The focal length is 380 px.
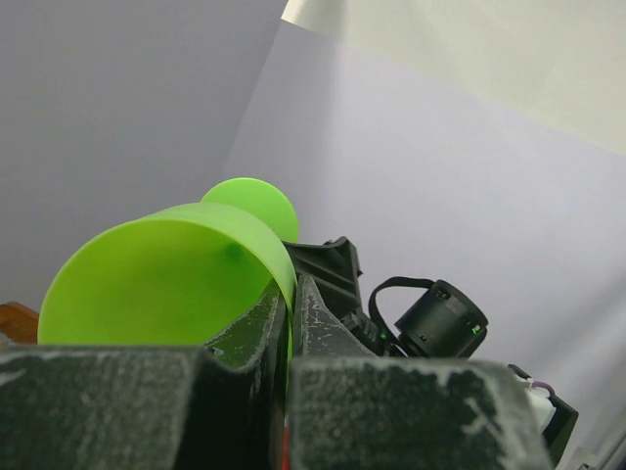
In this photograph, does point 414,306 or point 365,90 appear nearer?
point 414,306

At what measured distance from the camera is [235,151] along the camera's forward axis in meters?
0.975

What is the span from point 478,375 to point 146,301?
0.500 feet

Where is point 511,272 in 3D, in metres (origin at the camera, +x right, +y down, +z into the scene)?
(0.419, 0.074, 0.799)

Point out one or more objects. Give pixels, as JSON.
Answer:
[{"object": "wine glass", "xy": [147, 284]}]

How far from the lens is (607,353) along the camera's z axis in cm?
75.2

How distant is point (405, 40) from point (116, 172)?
670 mm

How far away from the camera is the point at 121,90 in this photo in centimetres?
65.4

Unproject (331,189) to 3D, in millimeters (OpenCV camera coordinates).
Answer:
(45, -113, 904)

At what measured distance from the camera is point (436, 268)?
84.1cm

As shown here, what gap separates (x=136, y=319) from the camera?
0.519ft

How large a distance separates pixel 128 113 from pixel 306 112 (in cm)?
40.0

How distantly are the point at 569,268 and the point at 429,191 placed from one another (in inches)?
12.56

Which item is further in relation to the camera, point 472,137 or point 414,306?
point 472,137

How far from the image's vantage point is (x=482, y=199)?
81.1 centimetres

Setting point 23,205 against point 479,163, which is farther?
point 479,163

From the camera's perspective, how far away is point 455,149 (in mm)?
823

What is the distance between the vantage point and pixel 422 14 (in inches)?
32.80
